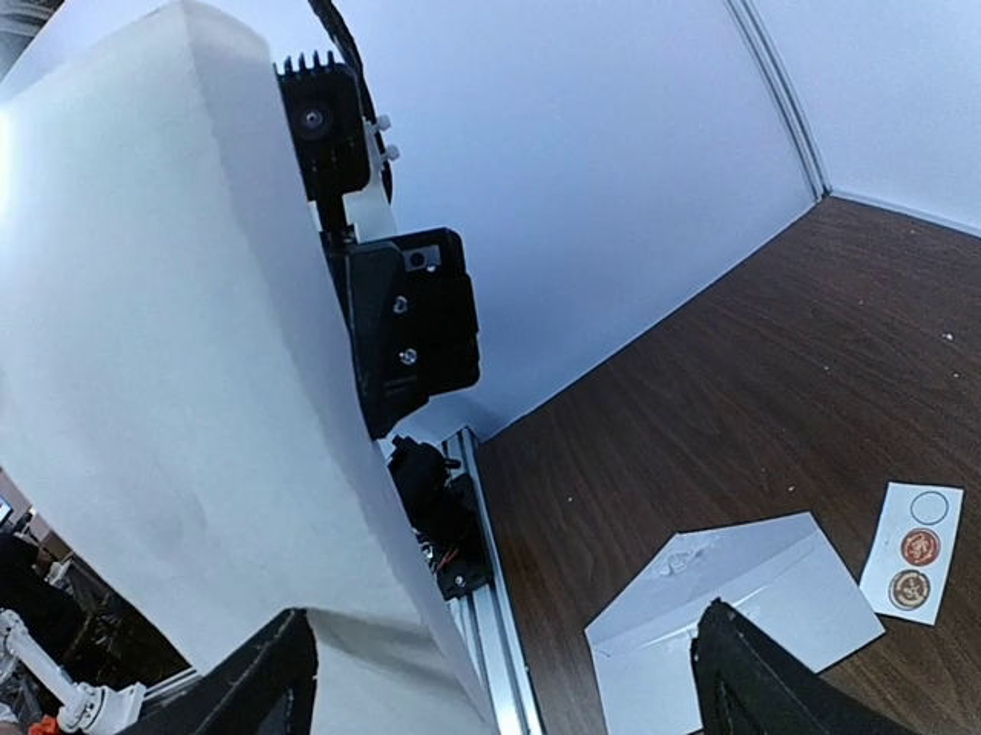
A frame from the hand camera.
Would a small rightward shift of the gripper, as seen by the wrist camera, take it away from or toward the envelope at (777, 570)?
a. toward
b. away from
a. toward
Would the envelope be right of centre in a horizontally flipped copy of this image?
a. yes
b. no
b. no
